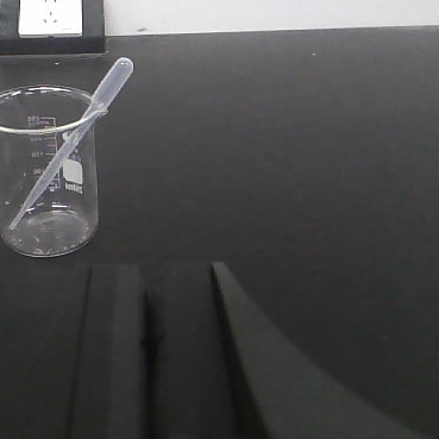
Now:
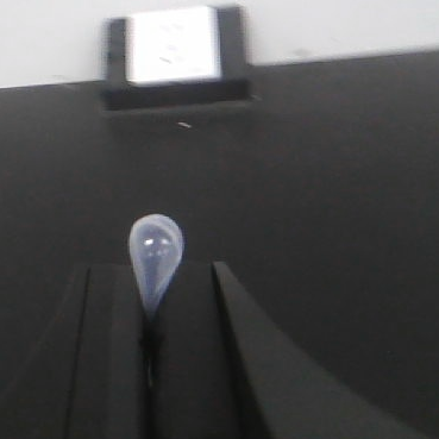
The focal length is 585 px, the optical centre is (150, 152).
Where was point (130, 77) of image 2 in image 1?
[18, 31]
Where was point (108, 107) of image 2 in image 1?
[1, 52]
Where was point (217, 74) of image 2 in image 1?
[82, 33]
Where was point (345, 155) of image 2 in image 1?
[160, 79]
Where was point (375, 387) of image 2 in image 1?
[154, 160]
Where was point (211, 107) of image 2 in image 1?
[76, 56]
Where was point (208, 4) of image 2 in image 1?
out of view
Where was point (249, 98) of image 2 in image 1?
[103, 52]
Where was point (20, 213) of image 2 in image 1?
out of view
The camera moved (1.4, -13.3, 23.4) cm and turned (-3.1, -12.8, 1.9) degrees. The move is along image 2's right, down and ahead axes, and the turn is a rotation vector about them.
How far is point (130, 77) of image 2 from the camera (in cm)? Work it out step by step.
In image 1: (18, 31)
Lens distortion: small
With the camera's turn undone = (18, 31) rotated by (3.1, 12.8, -1.9) degrees = (146, 3)
Disparity in y = 3 - 77 = -74 px
Pixels from centre = 3 - 152 = -149 px
Depth = (focal length * move down - pixels from centre * move ahead) / disparity = (585 * (-13.3) - (-149) * 23.4) / (-74) = (-7780.5 - (-3486.6)) / (-74) = -4293.9 / (-74) = 58.0 cm
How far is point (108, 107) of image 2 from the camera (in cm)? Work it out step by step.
In image 1: (1, 52)
Lens distortion: small
With the camera's turn undone = (1, 52) rotated by (3.1, 12.8, -1.9) degrees = (130, 25)
Disparity in y = 25 - 107 = -82 px
Pixels from centre = 25 - 152 = -127 px
Depth = (focal length * move down - pixels from centre * move ahead) / disparity = (585 * (-13.3) - (-127) * 23.4) / (-82) = (-7780.5 - (-2971.8)) / (-82) = -4808.7 / (-82) = 58.6 cm
